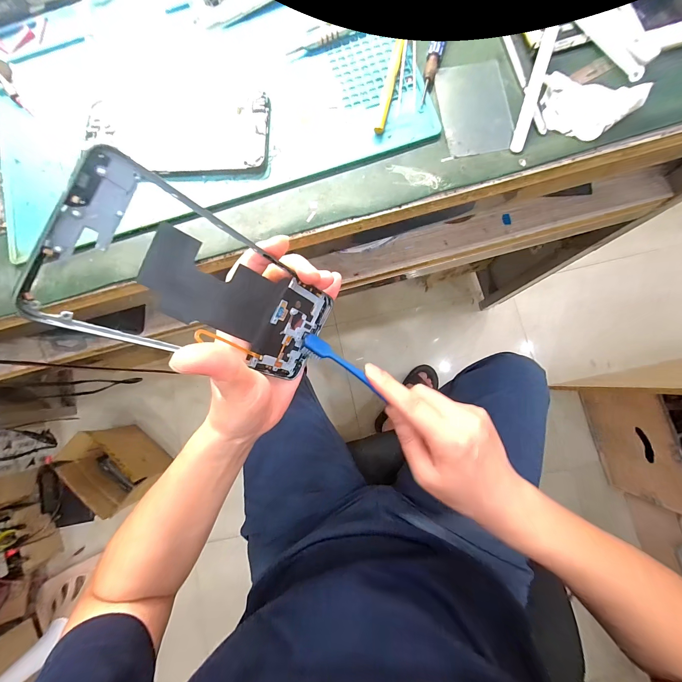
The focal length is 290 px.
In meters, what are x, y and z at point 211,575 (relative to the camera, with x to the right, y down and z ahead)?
(-0.426, 0.773, 0.958)

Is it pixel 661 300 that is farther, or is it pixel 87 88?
pixel 661 300

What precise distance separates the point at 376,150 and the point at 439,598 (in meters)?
0.41

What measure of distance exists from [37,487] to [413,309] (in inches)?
53.20

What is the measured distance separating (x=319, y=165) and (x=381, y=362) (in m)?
0.78

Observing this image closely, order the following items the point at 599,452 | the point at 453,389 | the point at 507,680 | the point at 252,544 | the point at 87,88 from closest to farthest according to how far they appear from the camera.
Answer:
the point at 507,680 → the point at 87,88 → the point at 252,544 → the point at 453,389 → the point at 599,452

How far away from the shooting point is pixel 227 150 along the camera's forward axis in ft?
0.80

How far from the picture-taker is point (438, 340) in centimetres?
94.9

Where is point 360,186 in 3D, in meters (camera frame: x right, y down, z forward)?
(0.016, -0.126, 0.237)

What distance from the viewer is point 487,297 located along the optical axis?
887 millimetres

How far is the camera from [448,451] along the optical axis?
216 millimetres

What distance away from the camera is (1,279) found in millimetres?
252

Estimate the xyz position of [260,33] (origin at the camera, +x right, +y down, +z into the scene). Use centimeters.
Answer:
(-7.2, -27.4, 26.0)

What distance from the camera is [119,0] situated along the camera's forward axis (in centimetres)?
26.8

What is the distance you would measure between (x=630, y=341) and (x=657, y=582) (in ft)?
3.28

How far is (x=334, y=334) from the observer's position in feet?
3.29

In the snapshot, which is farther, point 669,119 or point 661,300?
point 661,300

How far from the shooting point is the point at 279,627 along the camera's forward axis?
10.28 inches

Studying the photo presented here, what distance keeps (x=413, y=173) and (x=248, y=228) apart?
142 millimetres

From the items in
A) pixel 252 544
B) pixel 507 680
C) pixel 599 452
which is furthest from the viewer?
pixel 599 452

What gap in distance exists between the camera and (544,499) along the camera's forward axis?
0.24 meters

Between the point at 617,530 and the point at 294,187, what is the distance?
1.25 metres

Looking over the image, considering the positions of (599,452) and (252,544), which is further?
(599,452)
